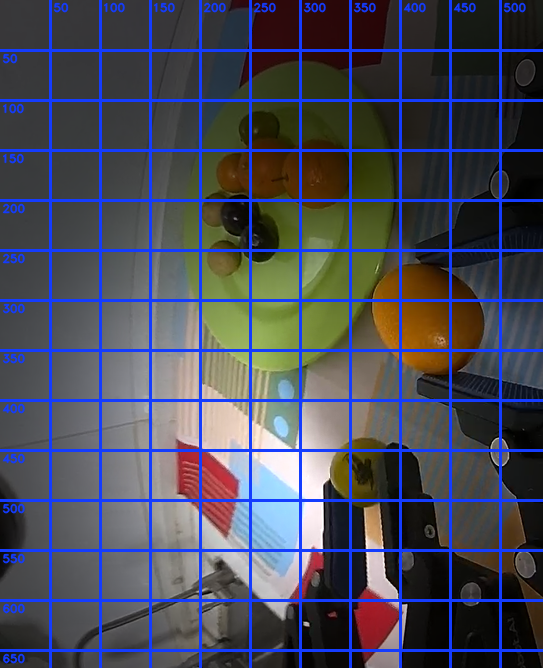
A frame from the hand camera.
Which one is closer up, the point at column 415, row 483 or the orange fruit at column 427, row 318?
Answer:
The orange fruit at column 427, row 318.
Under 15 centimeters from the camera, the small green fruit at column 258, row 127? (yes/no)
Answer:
No.
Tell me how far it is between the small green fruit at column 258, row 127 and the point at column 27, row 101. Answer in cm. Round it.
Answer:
Roughly 20 centimeters.
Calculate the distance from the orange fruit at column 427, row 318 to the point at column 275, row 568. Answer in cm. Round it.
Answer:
Roughly 32 centimeters.
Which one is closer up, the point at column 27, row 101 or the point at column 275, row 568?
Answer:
The point at column 27, row 101.
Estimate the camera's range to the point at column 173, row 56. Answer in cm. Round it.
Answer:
Roughly 28 centimeters.
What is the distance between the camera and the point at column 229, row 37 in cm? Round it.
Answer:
Roughly 28 centimeters.
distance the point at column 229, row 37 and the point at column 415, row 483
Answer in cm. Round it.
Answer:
Roughly 37 centimeters.
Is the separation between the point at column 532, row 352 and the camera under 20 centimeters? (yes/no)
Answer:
Yes.
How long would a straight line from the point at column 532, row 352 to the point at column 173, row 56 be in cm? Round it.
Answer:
Roughly 37 centimeters.
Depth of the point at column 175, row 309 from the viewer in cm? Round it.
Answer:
Roughly 37 centimeters.
